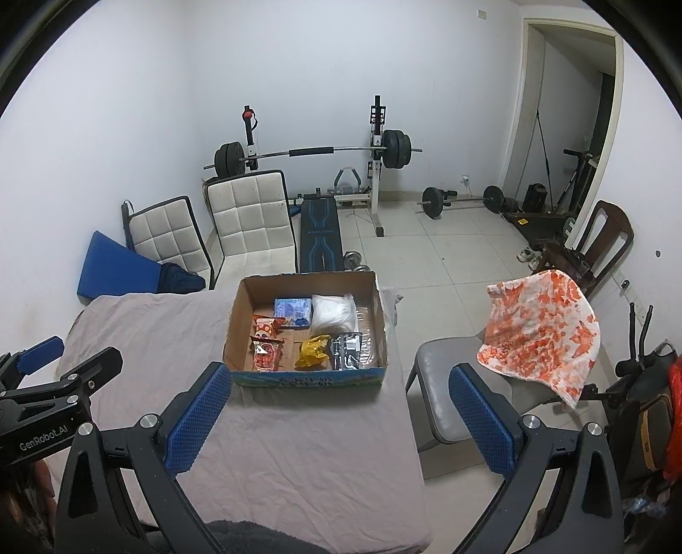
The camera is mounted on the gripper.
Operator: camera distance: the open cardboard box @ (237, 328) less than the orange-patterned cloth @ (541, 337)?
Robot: yes
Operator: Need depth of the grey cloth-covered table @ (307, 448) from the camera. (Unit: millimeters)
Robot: The camera is 470 mm from the grey cloth-covered table @ (307, 448).
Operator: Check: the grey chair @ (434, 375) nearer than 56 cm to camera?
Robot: no
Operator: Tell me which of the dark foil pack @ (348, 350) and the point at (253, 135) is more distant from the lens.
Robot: The point at (253, 135), I'd say.
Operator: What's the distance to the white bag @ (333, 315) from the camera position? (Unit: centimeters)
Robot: Close to 61.8 cm.
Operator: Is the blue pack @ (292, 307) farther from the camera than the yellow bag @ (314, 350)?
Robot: yes
